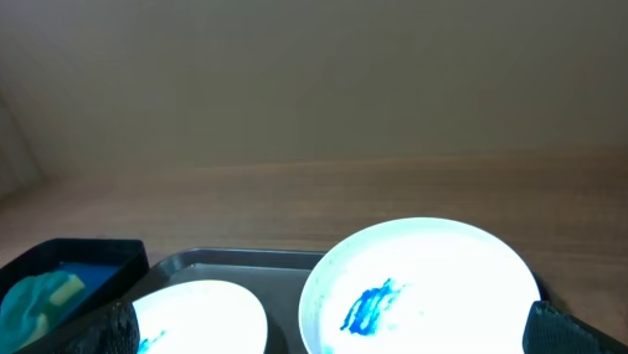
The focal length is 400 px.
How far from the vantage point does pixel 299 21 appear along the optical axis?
23.33 inches

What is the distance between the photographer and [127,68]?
746 mm

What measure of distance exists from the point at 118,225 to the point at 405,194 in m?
0.44

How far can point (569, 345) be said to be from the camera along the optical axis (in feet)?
0.25

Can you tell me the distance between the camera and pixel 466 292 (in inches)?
13.04

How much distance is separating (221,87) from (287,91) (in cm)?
12.3

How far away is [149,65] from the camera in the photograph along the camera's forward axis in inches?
28.54

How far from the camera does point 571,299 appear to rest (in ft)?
1.03

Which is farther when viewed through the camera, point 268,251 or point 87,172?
point 87,172

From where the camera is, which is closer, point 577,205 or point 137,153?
point 577,205

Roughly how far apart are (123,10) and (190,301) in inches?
21.08

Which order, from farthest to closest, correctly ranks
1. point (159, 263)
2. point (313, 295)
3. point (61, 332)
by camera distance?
1. point (159, 263)
2. point (313, 295)
3. point (61, 332)

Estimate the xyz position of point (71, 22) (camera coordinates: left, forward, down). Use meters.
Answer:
(0.439, 0.739, -0.279)

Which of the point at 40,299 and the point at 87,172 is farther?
the point at 87,172

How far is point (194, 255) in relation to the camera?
1.580 feet

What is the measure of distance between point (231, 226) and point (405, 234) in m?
0.26

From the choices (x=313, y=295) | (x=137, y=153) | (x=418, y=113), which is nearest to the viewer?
(x=313, y=295)

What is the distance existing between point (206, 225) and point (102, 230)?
0.612 feet

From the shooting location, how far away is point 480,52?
526mm

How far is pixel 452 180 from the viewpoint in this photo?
53.3 cm

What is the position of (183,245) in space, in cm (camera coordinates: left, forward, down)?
(17.1, 53.7, 8.9)

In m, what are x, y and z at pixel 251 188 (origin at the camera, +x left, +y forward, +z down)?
(0.100, 0.656, 0.018)

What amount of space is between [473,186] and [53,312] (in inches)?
19.59
